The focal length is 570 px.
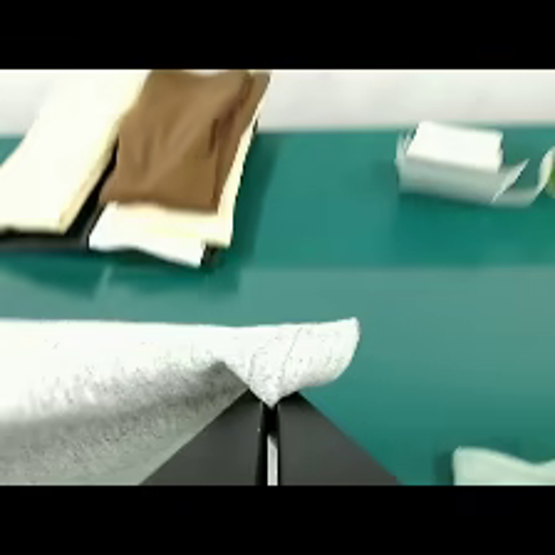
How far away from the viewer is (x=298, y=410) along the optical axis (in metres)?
0.141

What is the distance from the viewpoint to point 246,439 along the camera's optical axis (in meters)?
0.125

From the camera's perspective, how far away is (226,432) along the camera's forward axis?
0.128 metres

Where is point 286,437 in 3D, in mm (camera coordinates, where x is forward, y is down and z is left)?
(128, 29, -10)

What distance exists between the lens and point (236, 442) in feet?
0.403

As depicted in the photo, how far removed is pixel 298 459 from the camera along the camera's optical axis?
0.114 meters

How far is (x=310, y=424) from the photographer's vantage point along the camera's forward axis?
13.1 centimetres

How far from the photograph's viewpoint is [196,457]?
11.6 cm

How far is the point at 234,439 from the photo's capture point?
0.406 ft

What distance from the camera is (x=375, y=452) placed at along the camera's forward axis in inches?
23.23

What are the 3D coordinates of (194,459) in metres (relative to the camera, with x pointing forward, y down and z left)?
(0.114, 0.031, 0.009)
